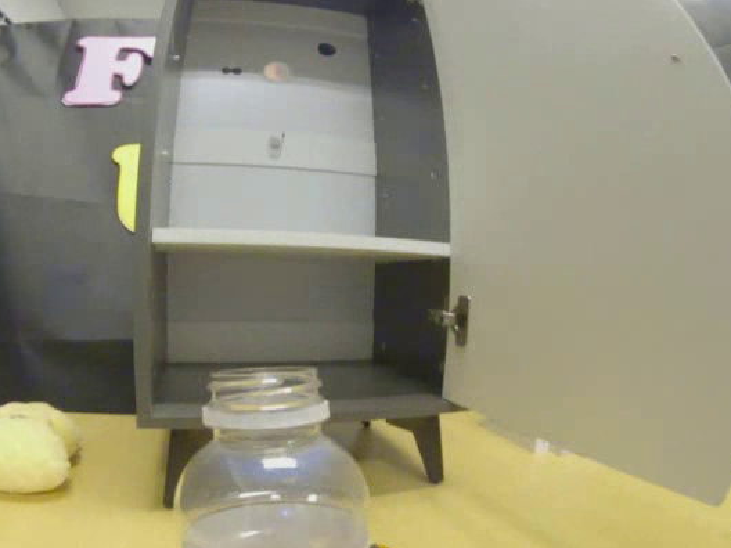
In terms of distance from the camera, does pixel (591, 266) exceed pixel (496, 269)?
Nope
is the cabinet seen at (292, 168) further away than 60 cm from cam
Yep
